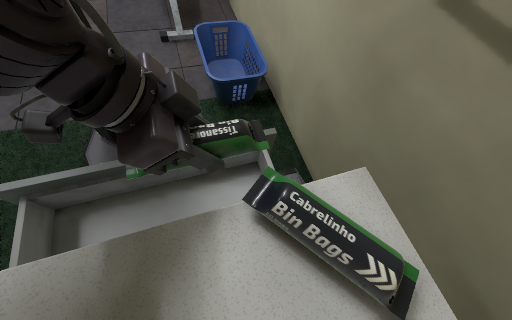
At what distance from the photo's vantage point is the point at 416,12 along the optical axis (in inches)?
21.70

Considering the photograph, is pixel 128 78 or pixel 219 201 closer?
pixel 128 78

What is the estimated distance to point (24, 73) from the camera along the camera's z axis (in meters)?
0.120

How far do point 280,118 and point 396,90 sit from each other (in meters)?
0.878

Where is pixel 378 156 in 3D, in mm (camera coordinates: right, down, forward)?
(451, -13, 777)

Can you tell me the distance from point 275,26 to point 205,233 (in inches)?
55.80

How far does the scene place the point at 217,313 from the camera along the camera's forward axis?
0.660ft

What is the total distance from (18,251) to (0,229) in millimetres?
995

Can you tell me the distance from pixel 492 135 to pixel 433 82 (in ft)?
0.593

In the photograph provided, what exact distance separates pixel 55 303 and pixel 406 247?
1.201 ft

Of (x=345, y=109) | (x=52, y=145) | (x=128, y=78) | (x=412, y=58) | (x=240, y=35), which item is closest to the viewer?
(x=128, y=78)

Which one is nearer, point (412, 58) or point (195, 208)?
point (195, 208)

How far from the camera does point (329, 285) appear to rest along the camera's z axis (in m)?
0.223

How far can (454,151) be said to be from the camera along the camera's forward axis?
0.541 m

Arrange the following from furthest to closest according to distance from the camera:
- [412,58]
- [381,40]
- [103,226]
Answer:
1. [381,40]
2. [412,58]
3. [103,226]

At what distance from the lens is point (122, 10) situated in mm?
1861

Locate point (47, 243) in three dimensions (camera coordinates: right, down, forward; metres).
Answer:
(-0.441, 0.176, 0.447)

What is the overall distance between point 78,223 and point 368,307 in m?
0.584

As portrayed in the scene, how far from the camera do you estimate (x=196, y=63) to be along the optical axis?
1.656m

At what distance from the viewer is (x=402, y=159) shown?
0.687 m

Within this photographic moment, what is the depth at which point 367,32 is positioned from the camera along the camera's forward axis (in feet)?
2.305

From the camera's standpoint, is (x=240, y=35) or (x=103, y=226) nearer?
(x=103, y=226)

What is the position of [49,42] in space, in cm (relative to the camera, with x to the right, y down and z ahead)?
(-11.1, -6.3, 11.3)
